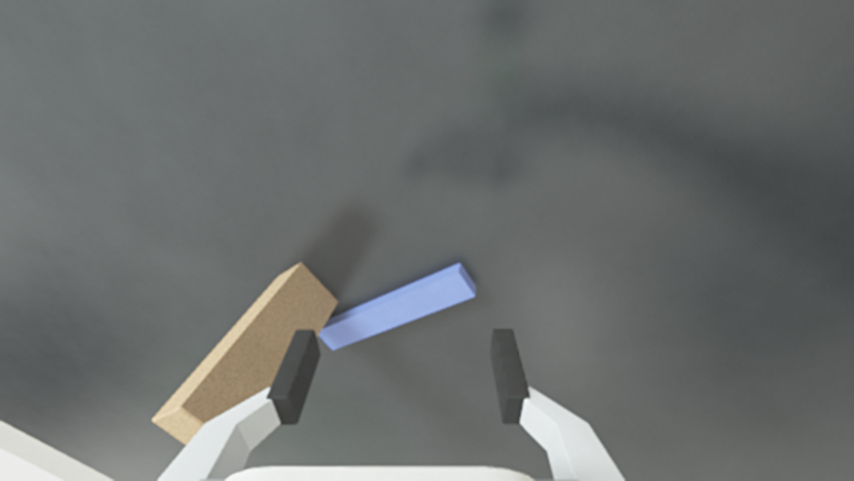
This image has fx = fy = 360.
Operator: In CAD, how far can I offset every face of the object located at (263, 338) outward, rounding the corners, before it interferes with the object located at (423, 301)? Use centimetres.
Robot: 0.9 centimeters
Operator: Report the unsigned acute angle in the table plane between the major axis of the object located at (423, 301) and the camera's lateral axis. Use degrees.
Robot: 33°
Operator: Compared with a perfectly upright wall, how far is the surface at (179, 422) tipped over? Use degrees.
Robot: 90°
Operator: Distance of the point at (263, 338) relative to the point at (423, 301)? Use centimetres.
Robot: 9.2 centimeters
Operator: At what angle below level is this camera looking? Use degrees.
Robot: 58°
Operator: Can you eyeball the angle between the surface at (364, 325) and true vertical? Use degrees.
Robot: 90°
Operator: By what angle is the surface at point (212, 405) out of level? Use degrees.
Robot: 90°
